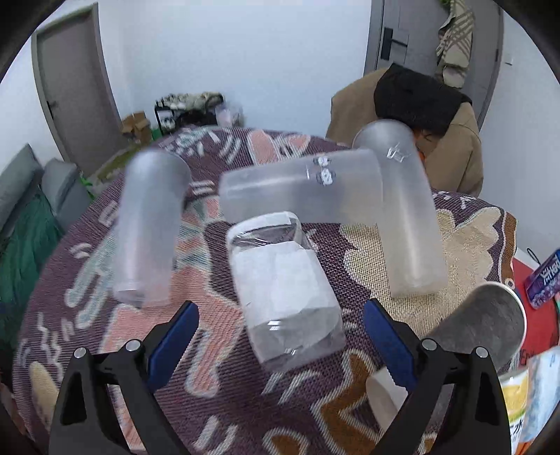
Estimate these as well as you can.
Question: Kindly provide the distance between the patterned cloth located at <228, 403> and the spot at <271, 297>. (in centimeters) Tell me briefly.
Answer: Somewhere around 10.2 cm.

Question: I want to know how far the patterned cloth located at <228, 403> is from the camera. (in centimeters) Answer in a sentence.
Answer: The depth is 13.0 cm.

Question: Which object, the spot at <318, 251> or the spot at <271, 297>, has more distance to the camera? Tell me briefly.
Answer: The spot at <318, 251>.

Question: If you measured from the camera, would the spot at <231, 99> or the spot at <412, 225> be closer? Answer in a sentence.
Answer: The spot at <412, 225> is closer to the camera.

